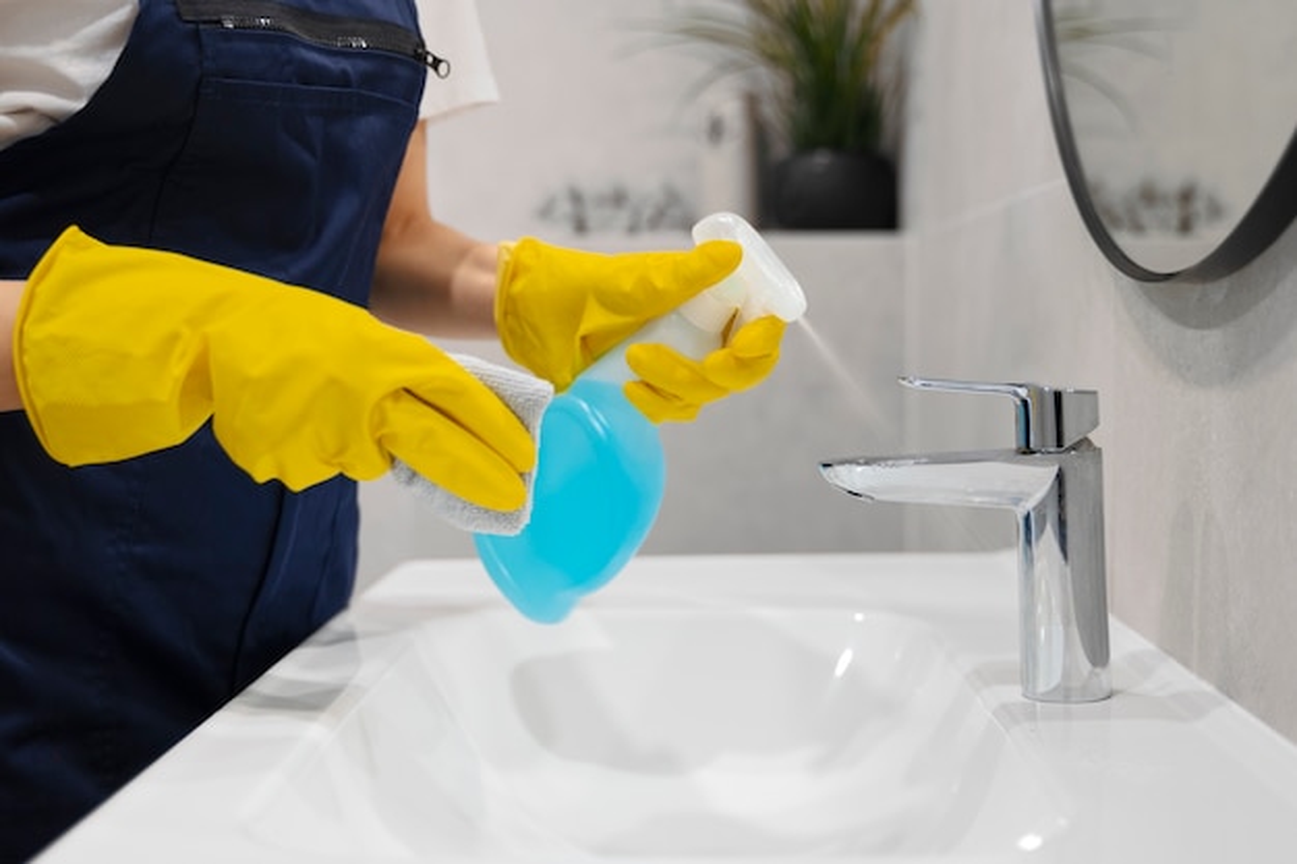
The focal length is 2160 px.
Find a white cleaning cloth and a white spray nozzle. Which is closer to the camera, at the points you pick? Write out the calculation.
White cleaning cloth: at (527, 413), depth ≈ 105.5 cm
White spray nozzle: at (753, 272), depth ≈ 119.6 cm
Depths: 105.5 < 119.6
Answer: white cleaning cloth
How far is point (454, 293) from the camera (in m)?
1.467
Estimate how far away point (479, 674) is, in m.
1.319
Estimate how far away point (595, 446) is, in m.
1.186
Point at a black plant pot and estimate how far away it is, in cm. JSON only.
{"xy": [833, 191], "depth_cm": 219.0}
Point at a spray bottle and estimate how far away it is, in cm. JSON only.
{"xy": [620, 442], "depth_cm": 119.7}
